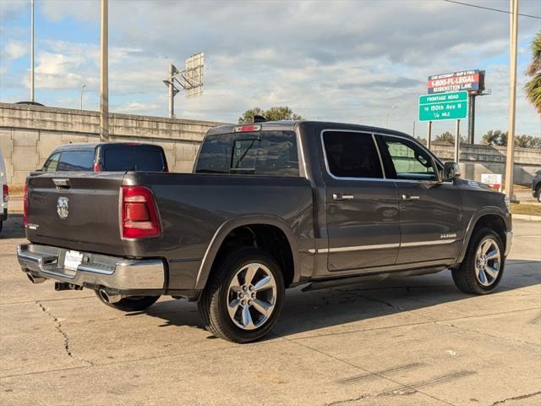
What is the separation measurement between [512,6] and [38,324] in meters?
24.0

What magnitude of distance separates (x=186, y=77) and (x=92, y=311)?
4048cm

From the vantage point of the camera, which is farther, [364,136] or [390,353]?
[364,136]

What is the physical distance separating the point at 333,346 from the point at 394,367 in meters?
0.67

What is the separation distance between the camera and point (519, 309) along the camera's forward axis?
6762 mm

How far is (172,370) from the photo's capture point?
4441 mm

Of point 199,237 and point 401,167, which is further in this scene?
point 401,167

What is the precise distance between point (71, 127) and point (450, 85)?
86.2ft

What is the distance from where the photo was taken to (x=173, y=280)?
470 cm

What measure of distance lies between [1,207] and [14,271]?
350 centimetres

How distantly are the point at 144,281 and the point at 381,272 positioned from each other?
270 centimetres

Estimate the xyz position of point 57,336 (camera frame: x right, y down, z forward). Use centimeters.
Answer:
(-189, 118, 527)

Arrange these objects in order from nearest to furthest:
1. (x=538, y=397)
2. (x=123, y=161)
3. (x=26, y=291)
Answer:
(x=538, y=397)
(x=26, y=291)
(x=123, y=161)

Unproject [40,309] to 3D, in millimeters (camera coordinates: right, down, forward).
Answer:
(-2445, 1126, 6301)

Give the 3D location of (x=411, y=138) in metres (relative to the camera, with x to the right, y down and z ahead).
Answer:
(1.62, -0.74, 6.82)

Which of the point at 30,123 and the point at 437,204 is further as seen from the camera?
the point at 30,123

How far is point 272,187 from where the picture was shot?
5281 mm

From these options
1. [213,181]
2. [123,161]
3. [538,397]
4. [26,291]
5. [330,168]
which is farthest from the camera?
[123,161]

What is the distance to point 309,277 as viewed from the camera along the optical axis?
563 centimetres

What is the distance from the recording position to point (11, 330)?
5.44 meters

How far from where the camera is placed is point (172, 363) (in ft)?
15.1

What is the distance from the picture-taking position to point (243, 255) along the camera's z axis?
5133 millimetres

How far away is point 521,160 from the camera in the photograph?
47.3 metres
